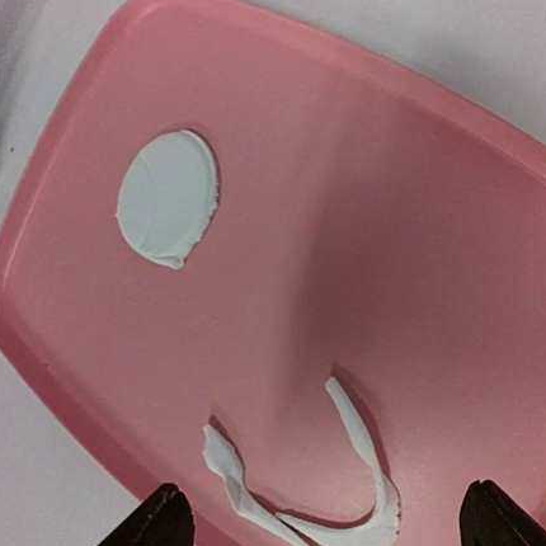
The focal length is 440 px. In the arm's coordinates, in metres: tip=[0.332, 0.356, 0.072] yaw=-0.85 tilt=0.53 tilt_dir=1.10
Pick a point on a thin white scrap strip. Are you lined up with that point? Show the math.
Thin white scrap strip: at (367, 541)
Spot straight below the gripper: (376, 421)
Error right in the image ≈ -0.002 m
Error up in the image ≈ -0.054 m
Image right, in the arm's axes = (cos(yaw), sin(yaw)) = (cos(-0.85), sin(-0.85)) = (0.660, -0.751)
Image up, in the arm's axes = (-sin(yaw), cos(yaw)) = (0.751, 0.660)
Move = error right × image right + error up × image up = -0.002 × (0.660, -0.751) + (-0.054) × (0.751, 0.660) = (-0.042, -0.034) m
Goal = tip + move = (0.332, 0.356) + (-0.042, -0.034) = (0.290, 0.322) m
Distance to move = √((-0.042)² + (-0.034)²) = 0.054 m
Lined up (within 0.02 m)? 0.054 ≥ 0.02, so no
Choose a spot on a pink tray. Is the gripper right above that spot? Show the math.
Pink tray: at (398, 243)
Spot straight below the gripper: (376, 421)
Error right in the image ≈ 0.008 m
Error up in the image ≈ 0.069 m
Image right, in the arm's axes = (cos(yaw), sin(yaw)) = (cos(-0.85), sin(-0.85)) = (0.660, -0.751)
Image up, in the arm's axes = (-sin(yaw), cos(yaw)) = (0.751, 0.660)
Move = error right × image right + error up × image up = 0.008 × (0.660, -0.751) + 0.069 × (0.751, 0.660) = (0.057, 0.040) m
Goal = tip + move = (0.332, 0.356) + (0.057, 0.040) = (0.389, 0.396) m
Distance to move = √(0.057² + 0.040²) = 0.070 m
Lined up (within 0.02 m)? 0.070 ≥ 0.02, so no
